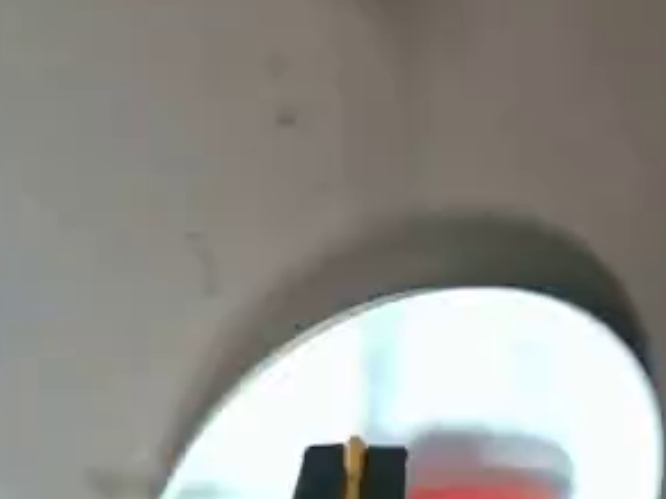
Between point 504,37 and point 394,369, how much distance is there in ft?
0.346

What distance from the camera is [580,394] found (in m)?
0.301

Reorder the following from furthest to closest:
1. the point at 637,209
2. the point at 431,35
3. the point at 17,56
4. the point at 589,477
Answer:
the point at 589,477
the point at 637,209
the point at 431,35
the point at 17,56

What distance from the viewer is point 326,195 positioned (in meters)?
0.254

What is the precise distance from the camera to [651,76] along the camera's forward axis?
27.3cm

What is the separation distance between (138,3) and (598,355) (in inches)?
7.17

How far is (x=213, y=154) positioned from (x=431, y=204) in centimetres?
6.8

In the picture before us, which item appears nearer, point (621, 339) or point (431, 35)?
point (431, 35)

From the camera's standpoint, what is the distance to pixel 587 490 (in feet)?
1.028

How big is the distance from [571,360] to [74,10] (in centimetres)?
18.6

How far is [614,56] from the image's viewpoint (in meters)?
0.267

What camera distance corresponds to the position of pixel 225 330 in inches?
10.21

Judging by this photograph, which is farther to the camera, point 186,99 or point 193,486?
point 193,486

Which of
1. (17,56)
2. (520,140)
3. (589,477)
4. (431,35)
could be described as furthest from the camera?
(589,477)

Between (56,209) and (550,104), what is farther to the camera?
(550,104)

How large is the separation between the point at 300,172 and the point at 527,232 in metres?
0.079

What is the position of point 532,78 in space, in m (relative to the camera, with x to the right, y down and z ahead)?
(0.060, -0.052, 0.261)

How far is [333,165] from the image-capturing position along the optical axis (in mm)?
251

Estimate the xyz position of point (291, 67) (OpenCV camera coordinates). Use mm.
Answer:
(-11, -49, 238)

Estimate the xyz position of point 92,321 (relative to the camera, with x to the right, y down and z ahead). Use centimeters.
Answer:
(-6.4, 1.9, 24.6)

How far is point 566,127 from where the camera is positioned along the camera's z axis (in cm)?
27.0

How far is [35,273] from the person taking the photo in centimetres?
23.7

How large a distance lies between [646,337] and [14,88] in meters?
0.222
